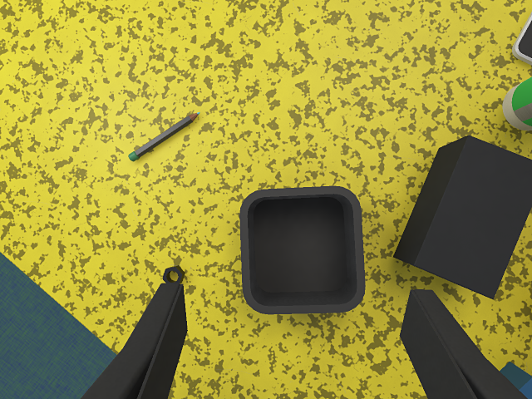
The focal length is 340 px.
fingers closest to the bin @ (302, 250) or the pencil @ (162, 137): The bin
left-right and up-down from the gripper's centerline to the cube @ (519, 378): Right 22.6 cm / down 20.5 cm
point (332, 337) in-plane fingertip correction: Right 5.8 cm / down 19.8 cm
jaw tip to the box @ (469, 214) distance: 24.8 cm
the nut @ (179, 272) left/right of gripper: Left
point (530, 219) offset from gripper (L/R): Right 25.8 cm
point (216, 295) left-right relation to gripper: Left
